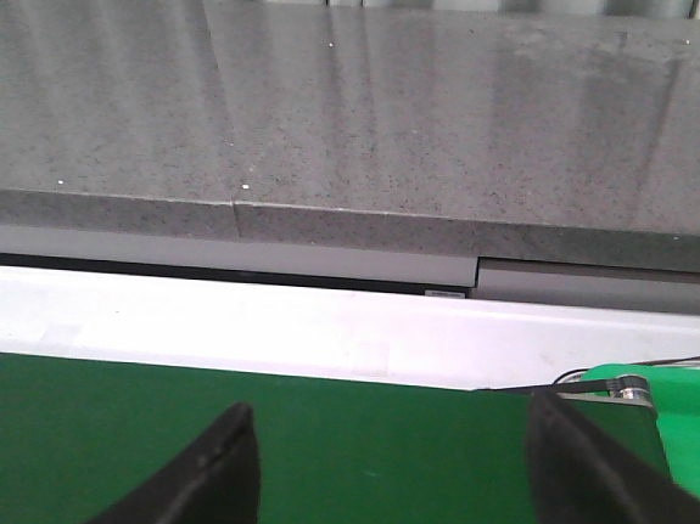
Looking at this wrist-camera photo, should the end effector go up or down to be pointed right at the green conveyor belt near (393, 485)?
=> down
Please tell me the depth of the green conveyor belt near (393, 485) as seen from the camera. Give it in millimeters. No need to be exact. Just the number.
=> 345
